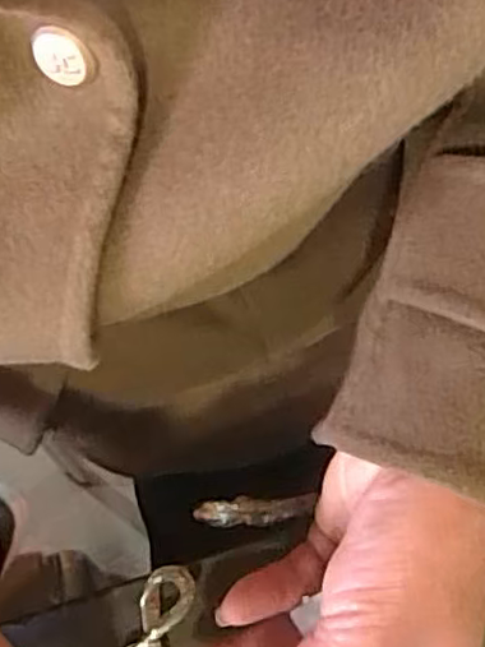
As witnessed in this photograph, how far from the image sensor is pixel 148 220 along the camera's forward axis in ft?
0.681

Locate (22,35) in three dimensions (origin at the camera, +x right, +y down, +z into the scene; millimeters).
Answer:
(-53, -69, 195)

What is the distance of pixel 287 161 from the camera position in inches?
7.54

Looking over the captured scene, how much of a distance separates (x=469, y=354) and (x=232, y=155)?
10.1 cm

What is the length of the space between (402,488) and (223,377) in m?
0.178

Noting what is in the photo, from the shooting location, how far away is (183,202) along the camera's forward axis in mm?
203

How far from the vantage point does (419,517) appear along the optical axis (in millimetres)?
231

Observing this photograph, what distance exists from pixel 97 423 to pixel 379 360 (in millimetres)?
178

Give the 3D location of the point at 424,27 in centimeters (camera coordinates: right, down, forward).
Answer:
(3.8, -6.2, 17.1)

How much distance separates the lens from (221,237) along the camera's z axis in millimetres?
206

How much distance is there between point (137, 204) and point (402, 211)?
10.6cm

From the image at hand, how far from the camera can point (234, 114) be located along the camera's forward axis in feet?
0.638

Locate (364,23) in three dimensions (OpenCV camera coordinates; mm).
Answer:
(27, -65, 176)

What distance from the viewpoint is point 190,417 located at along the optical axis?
425 mm

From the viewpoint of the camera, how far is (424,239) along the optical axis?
0.264 metres

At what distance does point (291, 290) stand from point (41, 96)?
176 millimetres

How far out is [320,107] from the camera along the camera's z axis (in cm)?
18.5
